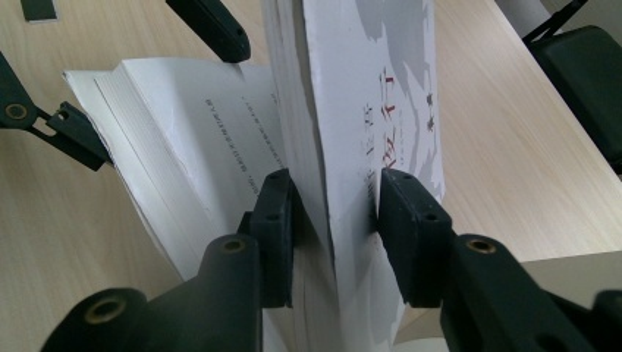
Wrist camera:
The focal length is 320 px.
Work out whether the spot at pixel (x=225, y=320) or the spot at pixel (x=370, y=169) is the more distant one.
Answer: The spot at pixel (x=370, y=169)
Which of the spot at pixel (x=407, y=238) and the spot at pixel (x=461, y=187) is the camera farther from?
Answer: The spot at pixel (x=461, y=187)
The spot at pixel (x=305, y=79): more than 6 centimetres from the lens or not? (Y/N)
Answer: Y
So how far away from us is the spot at pixel (x=600, y=69) in this picture?
Answer: 85.6 centimetres
